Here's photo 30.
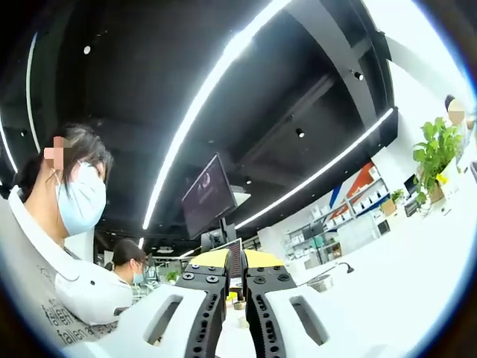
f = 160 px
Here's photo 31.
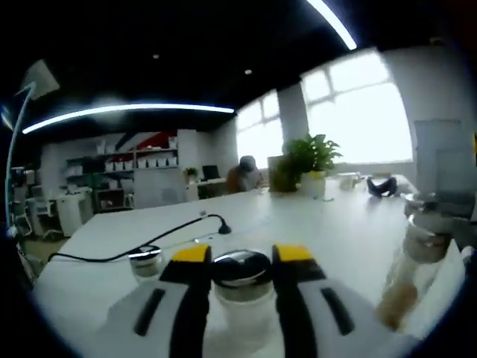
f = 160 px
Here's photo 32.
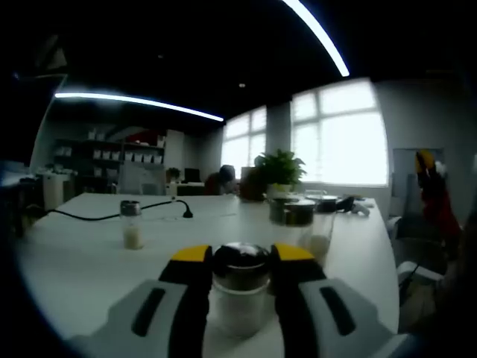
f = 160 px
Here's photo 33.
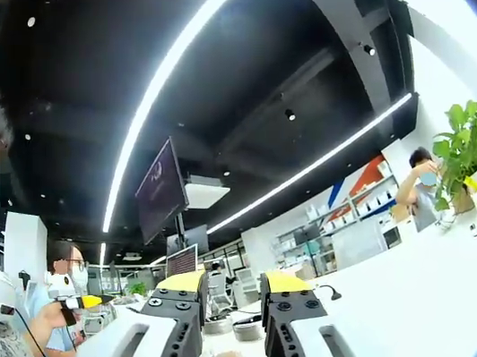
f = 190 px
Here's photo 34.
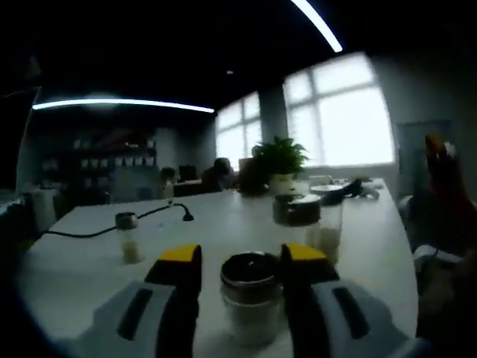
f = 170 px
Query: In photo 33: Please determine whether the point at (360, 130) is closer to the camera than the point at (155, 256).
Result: yes
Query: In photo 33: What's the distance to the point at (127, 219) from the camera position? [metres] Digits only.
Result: 4.36
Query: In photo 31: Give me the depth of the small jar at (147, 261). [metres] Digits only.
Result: 0.13
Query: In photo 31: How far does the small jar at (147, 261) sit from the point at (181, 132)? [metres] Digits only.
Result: 5.55
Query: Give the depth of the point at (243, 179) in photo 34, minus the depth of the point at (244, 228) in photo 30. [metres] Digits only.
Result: -4.65
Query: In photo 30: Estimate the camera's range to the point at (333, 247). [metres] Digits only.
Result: 4.10
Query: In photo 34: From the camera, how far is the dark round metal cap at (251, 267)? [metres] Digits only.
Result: 0.10
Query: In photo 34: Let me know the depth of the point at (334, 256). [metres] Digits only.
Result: 0.20
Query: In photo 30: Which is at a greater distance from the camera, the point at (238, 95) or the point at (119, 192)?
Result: point at (119, 192)
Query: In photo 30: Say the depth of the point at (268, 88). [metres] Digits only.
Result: 2.18
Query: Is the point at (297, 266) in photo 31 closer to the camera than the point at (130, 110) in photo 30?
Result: yes
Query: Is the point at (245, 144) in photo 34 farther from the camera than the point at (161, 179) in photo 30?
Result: yes
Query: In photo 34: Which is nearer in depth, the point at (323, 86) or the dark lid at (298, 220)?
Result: dark lid at (298, 220)
